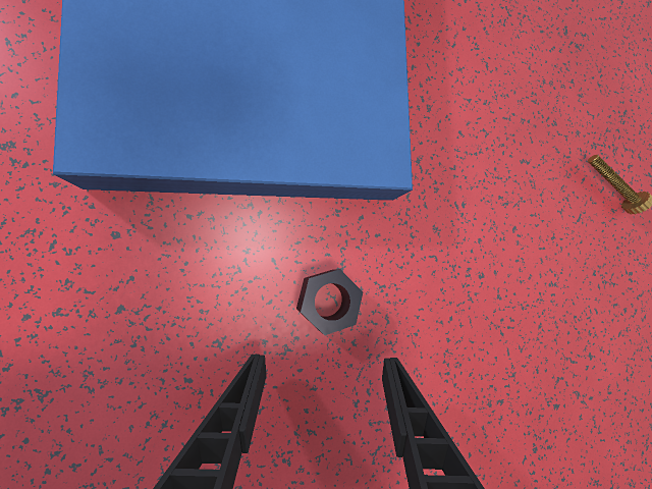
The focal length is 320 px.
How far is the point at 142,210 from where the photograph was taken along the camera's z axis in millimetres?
137

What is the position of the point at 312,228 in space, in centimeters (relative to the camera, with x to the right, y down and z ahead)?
(-0.7, -0.8, 15.4)

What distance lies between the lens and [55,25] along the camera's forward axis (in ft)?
0.445

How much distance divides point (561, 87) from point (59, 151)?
10.46 inches

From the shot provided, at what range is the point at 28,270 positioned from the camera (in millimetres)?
126

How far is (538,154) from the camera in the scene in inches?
7.47

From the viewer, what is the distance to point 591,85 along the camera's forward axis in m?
0.205

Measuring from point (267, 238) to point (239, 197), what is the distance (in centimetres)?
2.3

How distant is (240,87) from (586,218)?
8.27 inches

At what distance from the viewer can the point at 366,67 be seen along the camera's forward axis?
0.469ft

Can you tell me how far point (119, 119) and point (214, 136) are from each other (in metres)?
0.034

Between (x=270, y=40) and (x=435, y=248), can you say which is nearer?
(x=270, y=40)

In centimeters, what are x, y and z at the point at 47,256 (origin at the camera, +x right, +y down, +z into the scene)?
(-11.2, 0.5, 12.8)

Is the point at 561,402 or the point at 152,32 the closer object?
the point at 152,32

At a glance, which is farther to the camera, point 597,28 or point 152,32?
point 597,28

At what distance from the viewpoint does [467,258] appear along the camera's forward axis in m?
0.172

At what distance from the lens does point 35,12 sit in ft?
0.441

